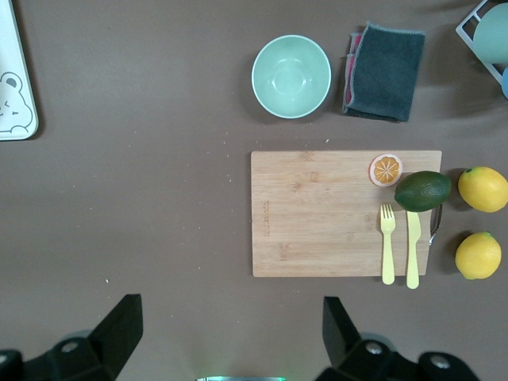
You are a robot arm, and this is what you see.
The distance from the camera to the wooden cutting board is 55.2 centimetres.
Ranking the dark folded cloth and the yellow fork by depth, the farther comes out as the yellow fork.
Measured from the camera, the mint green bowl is 50.1 centimetres away.
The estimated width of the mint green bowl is 12.0 centimetres.
